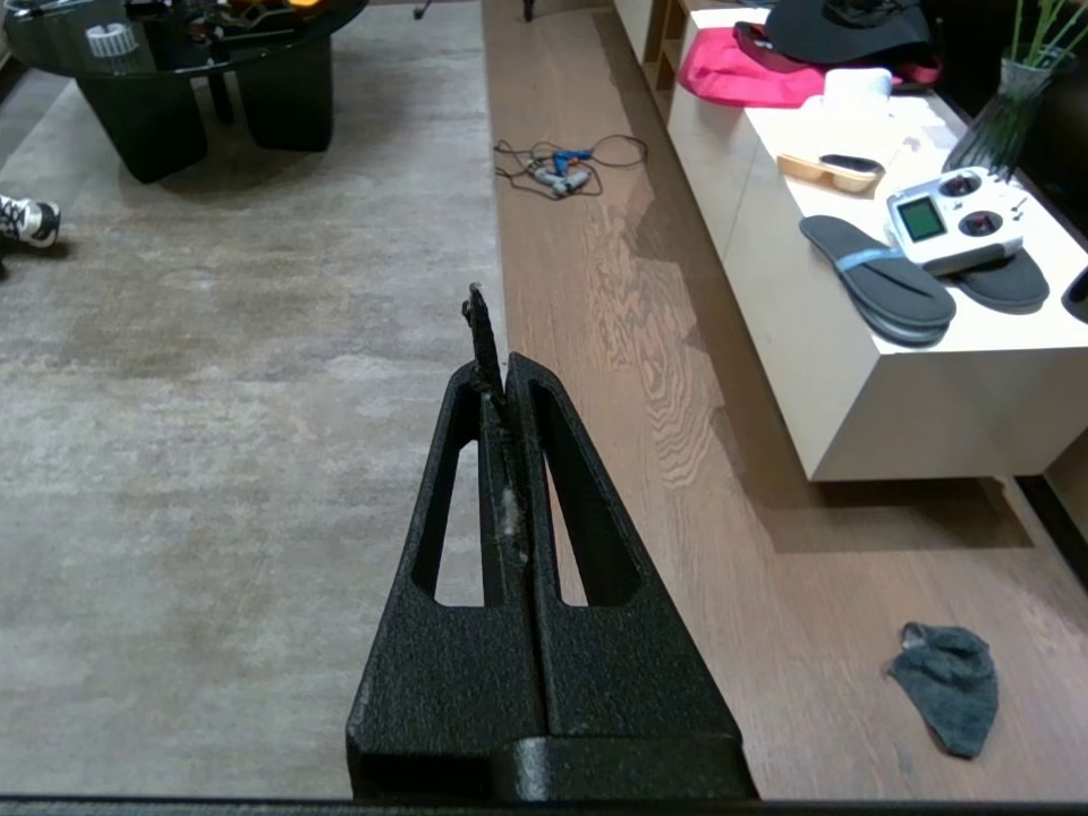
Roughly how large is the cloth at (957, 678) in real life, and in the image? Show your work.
Actual size ≈ 12.4 cm
Edge pixels: (917, 707), (989, 656)
Size in the image = √((989 - 917)² + (707 - 656)²) = 88 px
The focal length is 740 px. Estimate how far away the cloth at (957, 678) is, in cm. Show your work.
Depth = focal length × actual size / size in the image = 740 × 12.4 / 88 = 104.3 cm
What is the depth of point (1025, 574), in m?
1.19
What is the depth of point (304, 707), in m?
1.09
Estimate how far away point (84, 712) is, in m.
1.10
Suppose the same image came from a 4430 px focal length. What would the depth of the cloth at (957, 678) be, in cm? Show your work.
Depth = focal length × actual size / size in the image = 4430 × 12.4 / 88 = 624.2 cm
